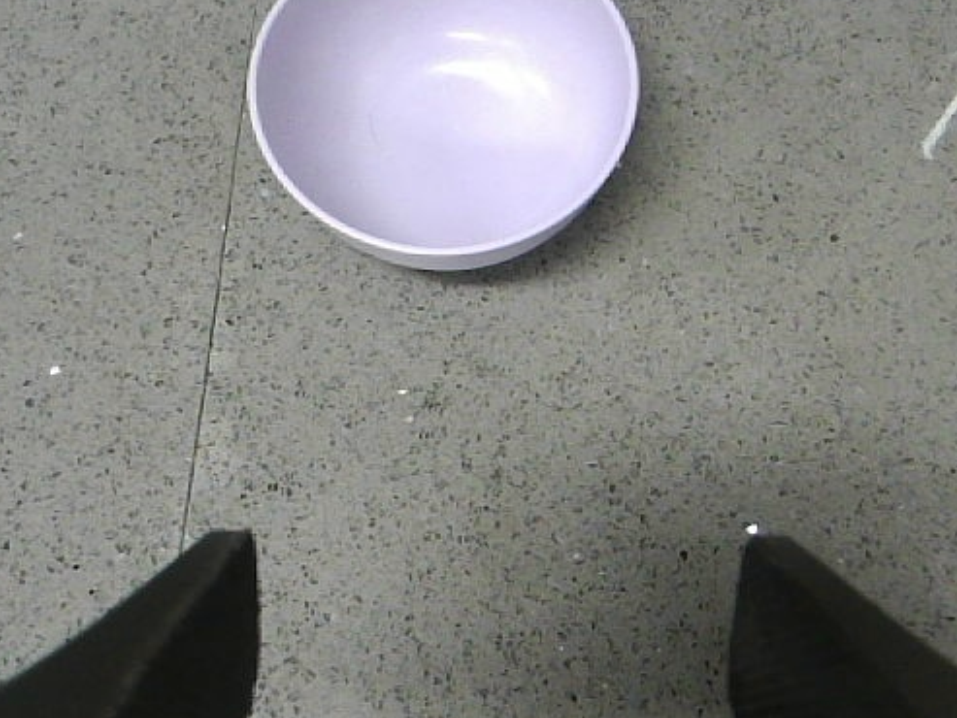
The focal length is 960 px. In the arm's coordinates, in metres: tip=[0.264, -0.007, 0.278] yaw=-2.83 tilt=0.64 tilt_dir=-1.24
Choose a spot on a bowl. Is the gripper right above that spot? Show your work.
Bowl: pixel (441, 88)
Spot straight below the gripper: (502, 619)
Error right in the image ~ -0.026 m
Error up in the image ~ 0.202 m
Image right, in the arm's axes = (cos(yaw), sin(yaw)) = (cos(-2.83), sin(-2.83)) = (-0.952, -0.307)
Image up, in the arm's axes = (-sin(yaw), cos(yaw)) = (0.307, -0.952)
Move = error right * image right + error up * image up = -0.026 * (-0.952, -0.307) + 0.202 * (0.307, -0.952) = (0.087, -0.184) m
New position = tip + move = (0.264, -0.007) + (0.087, -0.184) = (0.351, -0.191) m
Length of the move = sqrt(0.087**2 + (-0.184)**2) = 0.204 m
Lined up (within 0.02 m)? 0.204 >= 0.02, so no
